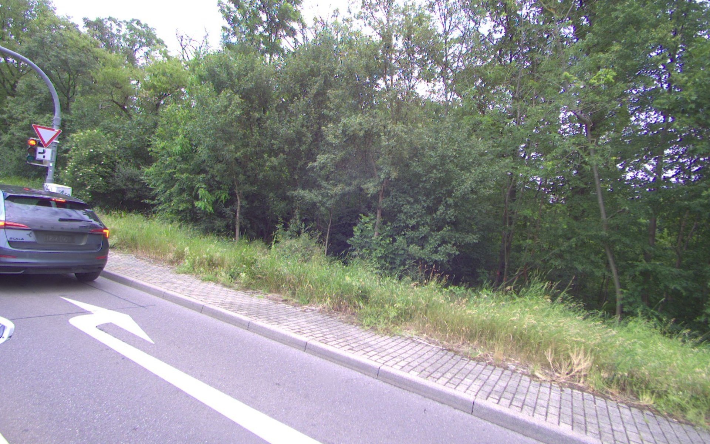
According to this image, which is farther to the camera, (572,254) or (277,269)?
(572,254)

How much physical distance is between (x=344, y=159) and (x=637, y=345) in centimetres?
870

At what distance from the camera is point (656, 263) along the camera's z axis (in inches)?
350

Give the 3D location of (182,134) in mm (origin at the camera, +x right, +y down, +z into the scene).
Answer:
(-7506, -4030, 15726)

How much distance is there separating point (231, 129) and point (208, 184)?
2.84 metres

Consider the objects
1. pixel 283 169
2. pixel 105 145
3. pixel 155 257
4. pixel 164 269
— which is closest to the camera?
pixel 164 269

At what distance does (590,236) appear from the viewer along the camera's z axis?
1035 centimetres

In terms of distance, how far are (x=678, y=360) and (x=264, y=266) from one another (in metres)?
6.51

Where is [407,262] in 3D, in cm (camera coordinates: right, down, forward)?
(139, 79, 1003)

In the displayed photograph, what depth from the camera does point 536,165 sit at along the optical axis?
10897 millimetres

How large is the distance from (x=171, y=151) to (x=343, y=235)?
354 inches

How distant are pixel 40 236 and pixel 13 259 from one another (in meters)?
0.43

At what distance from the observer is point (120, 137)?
61.9 ft

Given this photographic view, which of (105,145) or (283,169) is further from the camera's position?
(105,145)

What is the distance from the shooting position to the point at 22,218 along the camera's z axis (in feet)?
17.0

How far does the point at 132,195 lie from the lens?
18341 mm

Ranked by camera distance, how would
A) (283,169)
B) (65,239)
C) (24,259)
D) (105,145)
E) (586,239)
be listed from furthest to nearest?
(105,145)
(283,169)
(586,239)
(65,239)
(24,259)

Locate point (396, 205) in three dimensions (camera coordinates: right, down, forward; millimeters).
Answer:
(1150, -737, 10562)

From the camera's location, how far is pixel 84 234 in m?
5.83

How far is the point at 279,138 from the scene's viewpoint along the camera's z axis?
538 inches

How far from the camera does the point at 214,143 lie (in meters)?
13.0

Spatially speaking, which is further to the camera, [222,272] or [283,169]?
[283,169]

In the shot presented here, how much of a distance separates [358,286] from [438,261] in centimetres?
475
